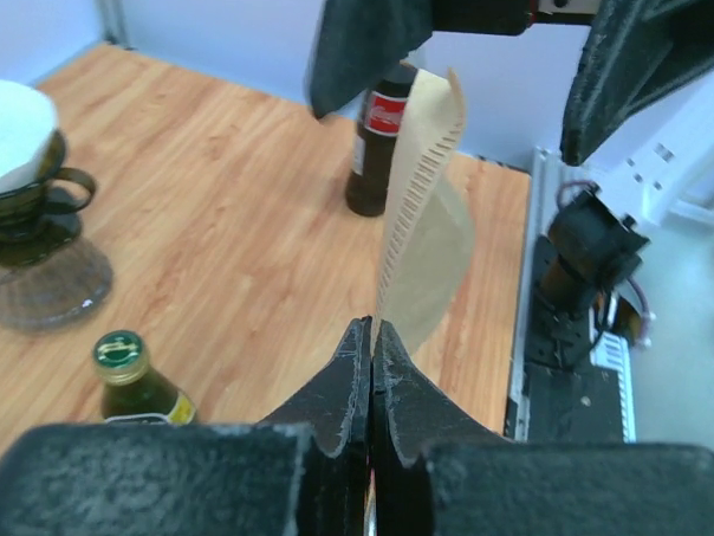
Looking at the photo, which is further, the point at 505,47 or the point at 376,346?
the point at 505,47

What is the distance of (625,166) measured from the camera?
0.473m

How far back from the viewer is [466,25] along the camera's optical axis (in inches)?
7.74

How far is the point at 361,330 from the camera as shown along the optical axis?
0.132 m

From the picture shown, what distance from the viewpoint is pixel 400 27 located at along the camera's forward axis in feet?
0.599

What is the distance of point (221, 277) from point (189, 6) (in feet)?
1.667

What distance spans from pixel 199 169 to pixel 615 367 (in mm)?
548

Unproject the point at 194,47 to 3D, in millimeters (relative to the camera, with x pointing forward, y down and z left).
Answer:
(862, -368, 271)

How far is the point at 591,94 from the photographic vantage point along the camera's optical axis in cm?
11.4

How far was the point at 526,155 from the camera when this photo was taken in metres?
0.824

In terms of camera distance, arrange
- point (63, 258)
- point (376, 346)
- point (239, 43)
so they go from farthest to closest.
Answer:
point (239, 43), point (63, 258), point (376, 346)

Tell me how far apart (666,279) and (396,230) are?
657mm

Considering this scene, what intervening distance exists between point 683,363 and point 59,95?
0.872 m

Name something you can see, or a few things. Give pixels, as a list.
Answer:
- filter [421, 219]

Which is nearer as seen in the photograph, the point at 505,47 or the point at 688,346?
the point at 688,346

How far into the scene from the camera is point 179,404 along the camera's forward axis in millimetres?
332

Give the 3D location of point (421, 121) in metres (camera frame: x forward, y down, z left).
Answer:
(0.116, -0.033, -0.015)

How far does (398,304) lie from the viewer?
0.148m
